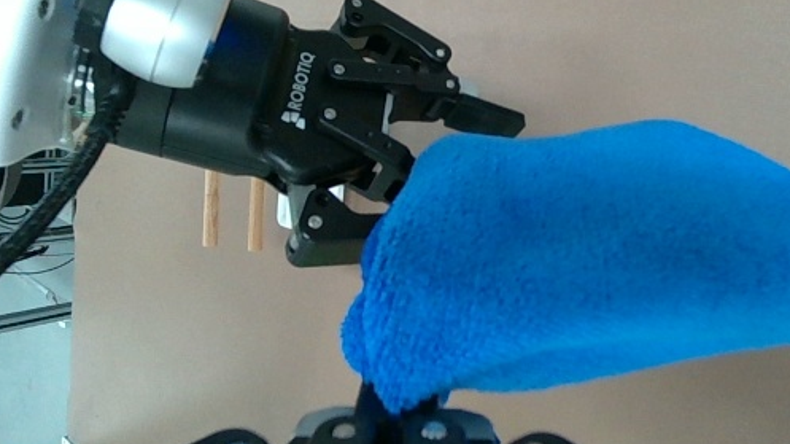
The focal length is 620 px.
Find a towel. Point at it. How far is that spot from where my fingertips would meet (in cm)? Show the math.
Where the fingertips would meet: at (408, 385), depth: about 16.4 cm
Towel: at (531, 263), depth: about 14.0 cm
Ahead = object depth - fingertip depth = 14.0 - 16.4 = -2.4 cm
Right of the fingertips: about 3.0 cm
Down from the fingertips: about -3.7 cm
Distance = sqrt(ahead^2 + right^2 + down^2) = sqrt((-2.4)^2 + 3.0^2 + (-3.7)^2) = 5.3 cm
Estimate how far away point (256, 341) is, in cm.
82.6
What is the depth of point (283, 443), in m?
0.80
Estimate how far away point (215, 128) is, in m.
0.31
